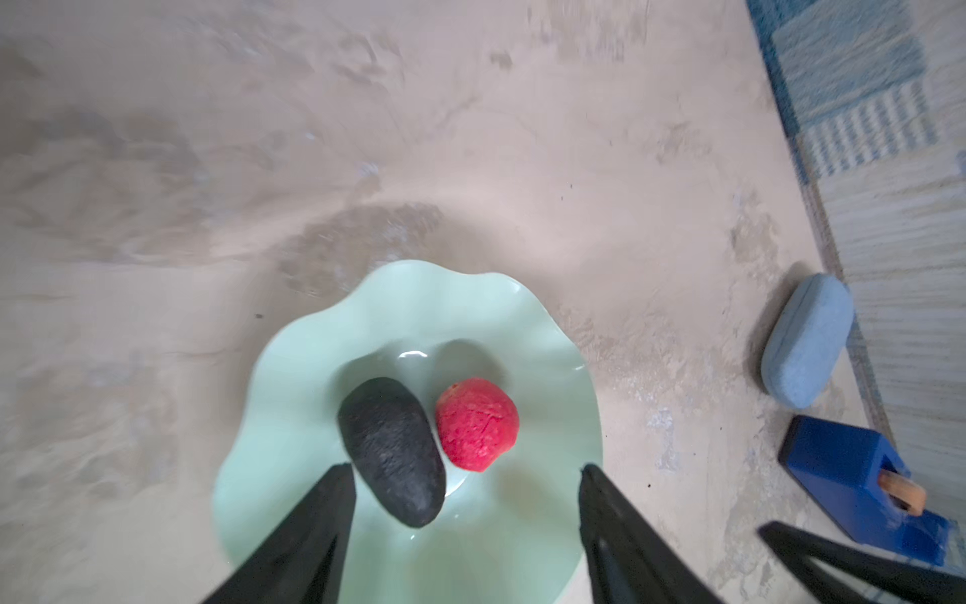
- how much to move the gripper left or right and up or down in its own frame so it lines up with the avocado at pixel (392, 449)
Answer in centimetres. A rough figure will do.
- Left by 4 centimetres / down by 8 centimetres.
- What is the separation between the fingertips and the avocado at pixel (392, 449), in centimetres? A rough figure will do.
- 12 centimetres.
